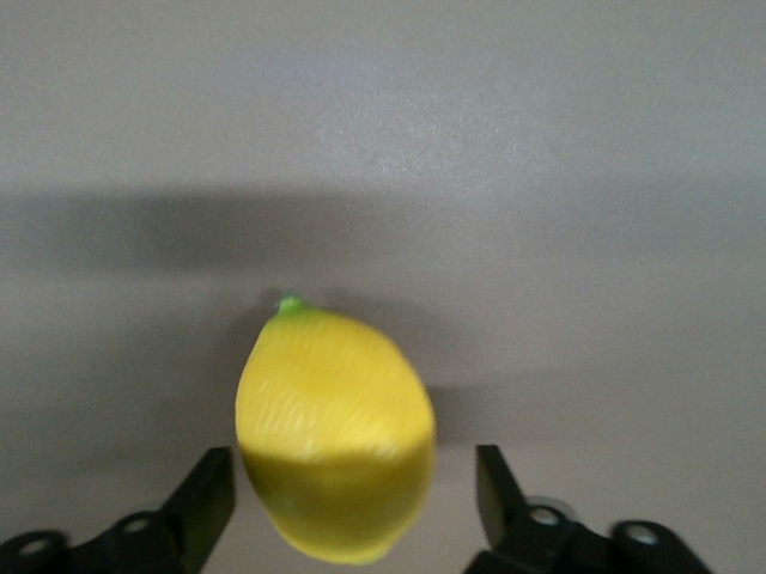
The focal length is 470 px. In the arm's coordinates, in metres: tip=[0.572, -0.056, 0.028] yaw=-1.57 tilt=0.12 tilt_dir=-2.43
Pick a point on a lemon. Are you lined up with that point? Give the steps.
Lemon: pixel (336, 429)
Going straight down, the gripper lands at: (355, 457)
Error right in the picture ≈ -0.005 m
Error up in the picture ≈ 0.028 m
Picture right, in the arm's axes = (cos(yaw), sin(yaw)) = (cos(-1.57), sin(-1.57)) = (0.001, -1.000)
Picture up, in the arm's axes = (-sin(yaw), cos(yaw)) = (1.000, 0.001)
Move = error right × picture right + error up × picture up = -0.005 × (0.001, -1.000) + 0.028 × (1.000, 0.001) = (0.028, 0.005) m
New position = tip + move = (0.572, -0.056) + (0.028, 0.005) = (0.600, -0.051) m
Length of the move = √(0.028² + 0.005²) = 0.028 m
Lined up (within 0.02 m)? 0.028 ≥ 0.02, so no
